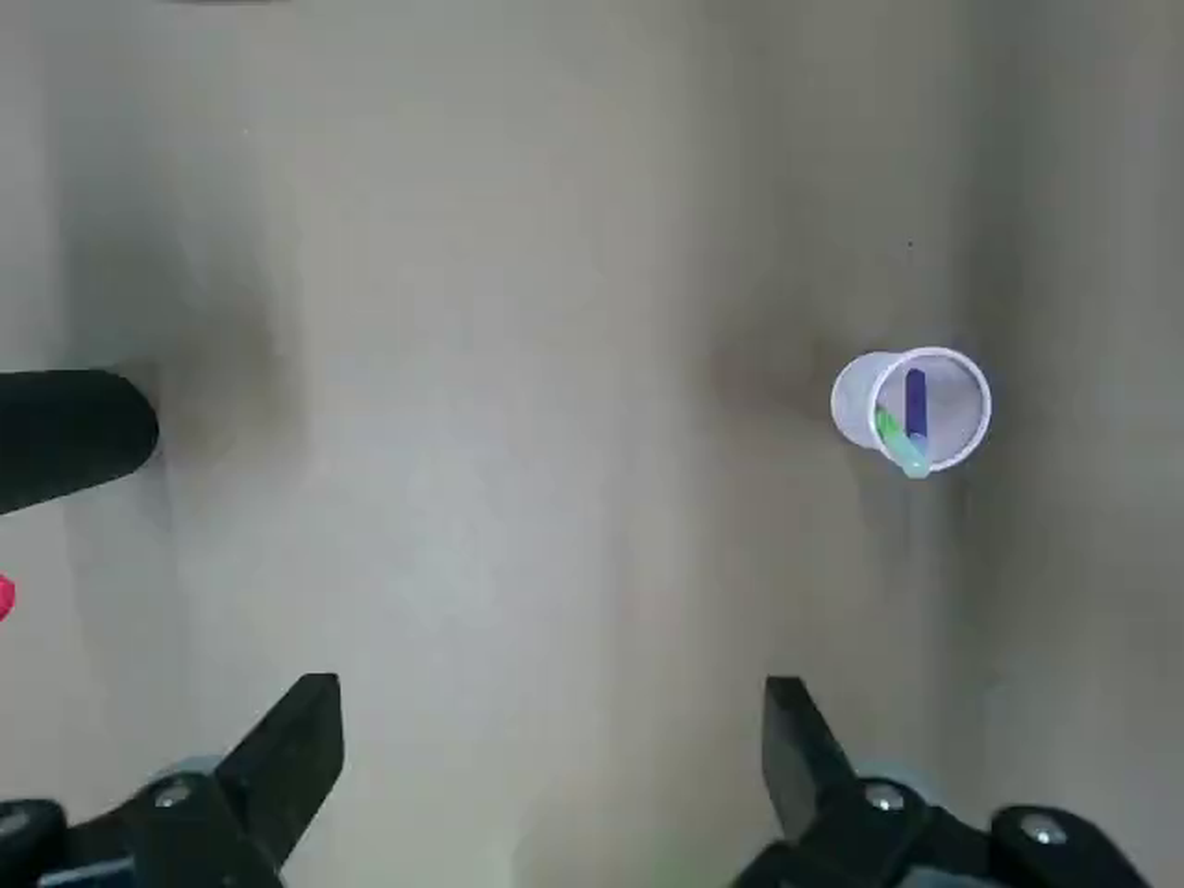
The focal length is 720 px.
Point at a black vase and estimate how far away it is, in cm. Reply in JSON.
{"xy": [80, 430], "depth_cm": 51.1}
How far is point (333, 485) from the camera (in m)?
0.622
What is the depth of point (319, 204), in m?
0.586
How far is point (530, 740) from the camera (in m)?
0.658
